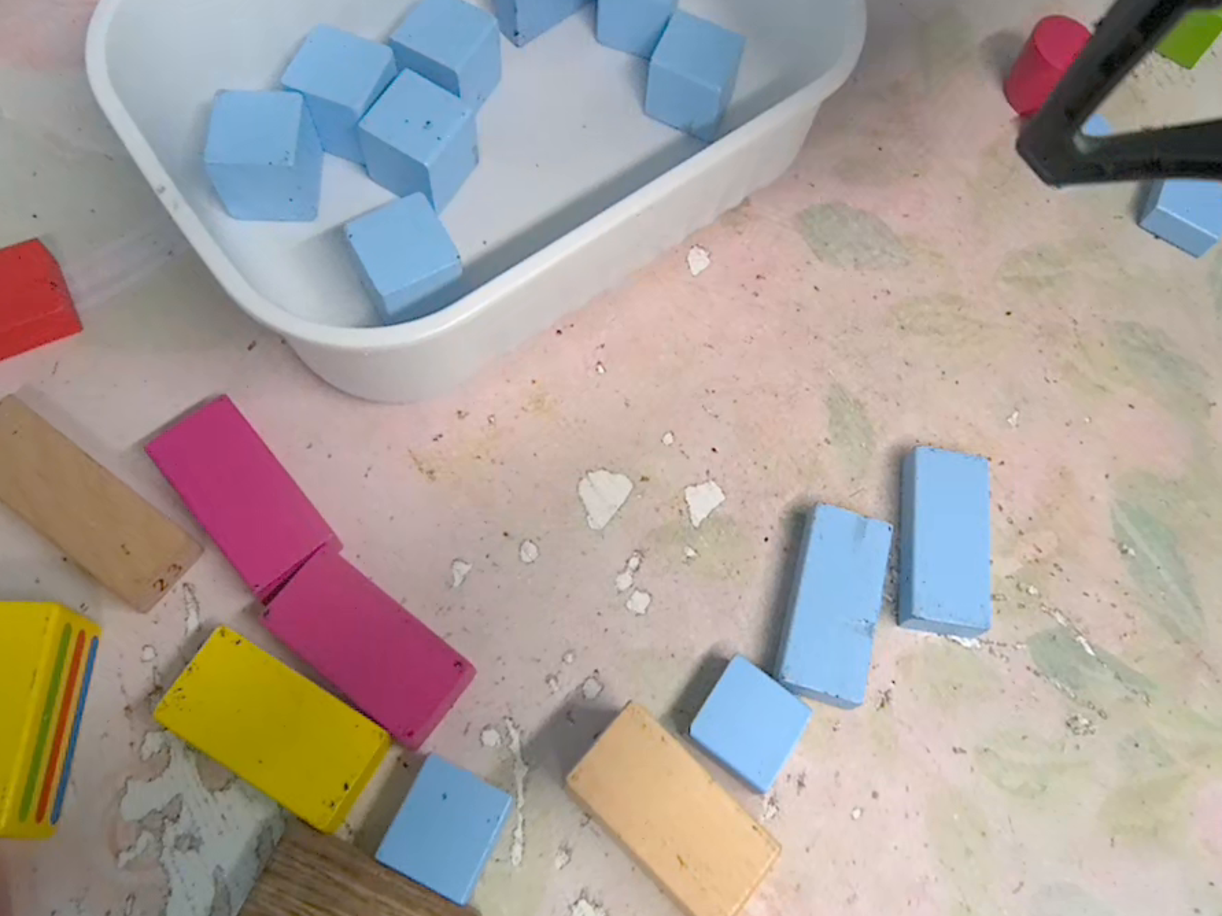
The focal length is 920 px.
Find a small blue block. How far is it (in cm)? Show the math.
Location: (442, 837)
Endpoints: (400, 805), (491, 853)
Size in pixels = sqrt((491 - 400)^2 + (853 - 805)^2) = 103 px
True size: about 2.9 cm
Depth = focal length * true size / size in pixels = 920 * 2.9 / 103 = 25.9 cm
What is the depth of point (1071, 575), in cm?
34.0
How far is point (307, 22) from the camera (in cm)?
33.5
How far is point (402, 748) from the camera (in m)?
0.281
